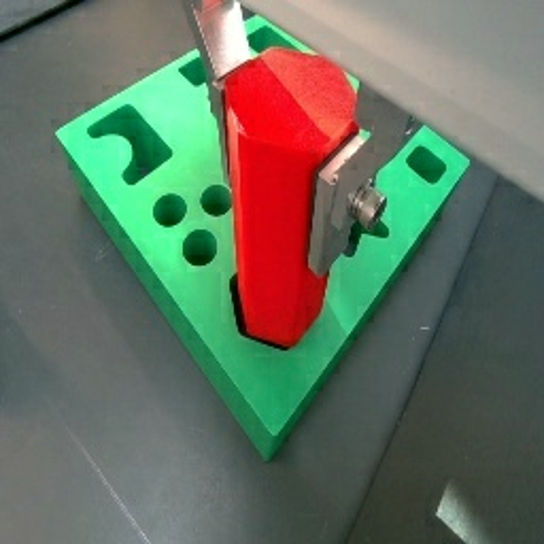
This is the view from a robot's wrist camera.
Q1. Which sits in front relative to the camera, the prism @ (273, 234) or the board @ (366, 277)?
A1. prism

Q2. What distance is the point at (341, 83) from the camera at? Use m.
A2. 0.132

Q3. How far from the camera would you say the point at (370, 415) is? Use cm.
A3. 22.2

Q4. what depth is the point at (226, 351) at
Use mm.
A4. 182

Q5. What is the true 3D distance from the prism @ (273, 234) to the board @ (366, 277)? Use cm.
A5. 9.2

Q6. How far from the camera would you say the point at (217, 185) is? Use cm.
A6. 23.4

